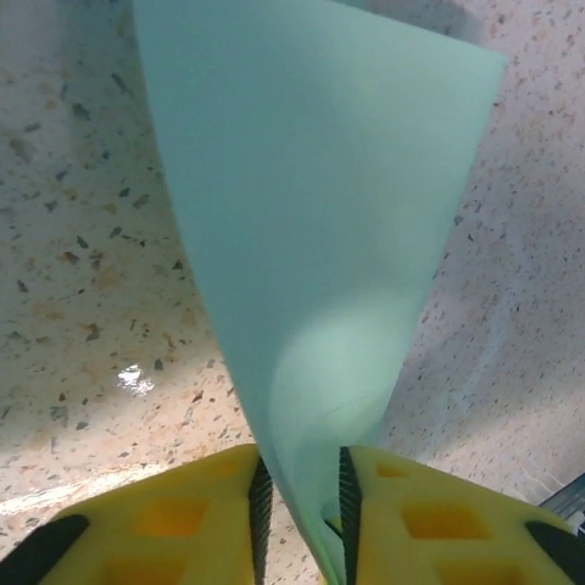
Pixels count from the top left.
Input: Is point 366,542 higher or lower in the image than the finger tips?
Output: lower
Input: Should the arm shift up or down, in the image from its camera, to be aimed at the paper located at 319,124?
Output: up
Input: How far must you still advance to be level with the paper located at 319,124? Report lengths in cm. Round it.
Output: 4
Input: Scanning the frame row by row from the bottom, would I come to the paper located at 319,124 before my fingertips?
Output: no
